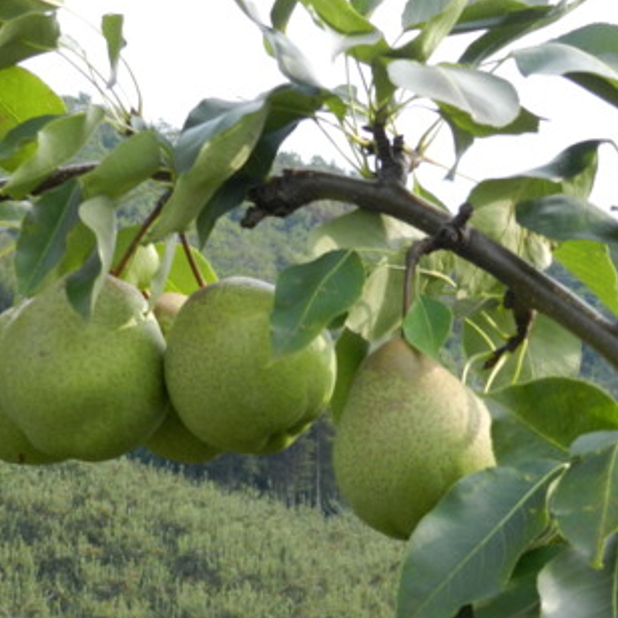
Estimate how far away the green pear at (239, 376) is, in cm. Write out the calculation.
Opposite edges: (247, 277), (247, 454)
Actual size: about 7.5 cm
Size in pixels = 454 - 277 = 177 px
Focal length: about 2780 px
Distance from the camera = focal length * actual size / size in pixels = 2780 * 7.5 / 177 = 117.8 cm
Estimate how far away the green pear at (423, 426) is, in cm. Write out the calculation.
Opposite edges: (344, 502), (474, 392)
Actual size: about 7.1 cm
Size in pixels = sqrt((474 - 344)^2 + (502 - 392)^2) = 170 px
Distance from the camera = focal length * actual size / size in pixels = 2780 * 7.1 / 170 = 116.1 cm
